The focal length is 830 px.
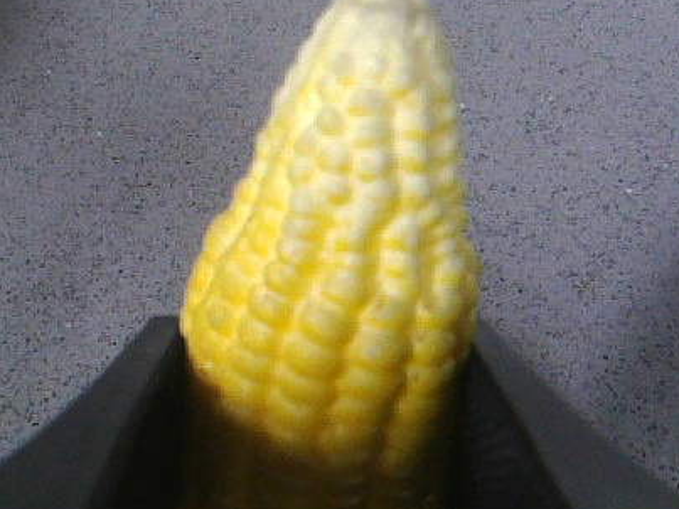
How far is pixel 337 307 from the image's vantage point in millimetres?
99

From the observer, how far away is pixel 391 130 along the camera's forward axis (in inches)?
3.74

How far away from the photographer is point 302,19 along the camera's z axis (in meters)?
0.544

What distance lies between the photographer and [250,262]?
0.103m

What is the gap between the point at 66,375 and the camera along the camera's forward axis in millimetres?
466

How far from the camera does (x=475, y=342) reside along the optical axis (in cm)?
11.0

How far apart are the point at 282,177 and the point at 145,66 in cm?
48.0

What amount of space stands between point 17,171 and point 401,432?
47.7 cm

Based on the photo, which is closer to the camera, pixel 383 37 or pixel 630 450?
pixel 383 37

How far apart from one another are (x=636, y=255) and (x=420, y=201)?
382 millimetres

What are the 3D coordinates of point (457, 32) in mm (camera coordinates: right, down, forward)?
(75, -141, 523)

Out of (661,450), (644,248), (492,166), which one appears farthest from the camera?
(492,166)

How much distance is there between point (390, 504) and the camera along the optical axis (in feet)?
0.363

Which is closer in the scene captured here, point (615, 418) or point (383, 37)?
point (383, 37)

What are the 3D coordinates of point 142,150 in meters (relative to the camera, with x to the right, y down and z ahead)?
(-0.124, -0.065, 0.521)

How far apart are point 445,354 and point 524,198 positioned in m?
0.381

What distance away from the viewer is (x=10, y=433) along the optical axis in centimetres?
45.6

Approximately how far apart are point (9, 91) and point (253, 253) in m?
0.512

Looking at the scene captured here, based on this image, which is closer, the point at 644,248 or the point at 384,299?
the point at 384,299

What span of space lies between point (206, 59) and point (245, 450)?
0.469m

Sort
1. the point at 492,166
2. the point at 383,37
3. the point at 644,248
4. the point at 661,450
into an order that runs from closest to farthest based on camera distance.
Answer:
the point at 383,37 → the point at 661,450 → the point at 644,248 → the point at 492,166

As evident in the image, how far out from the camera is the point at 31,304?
1.595 ft

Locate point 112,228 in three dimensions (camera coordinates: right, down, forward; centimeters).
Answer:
(-13.6, -1.6, 50.0)
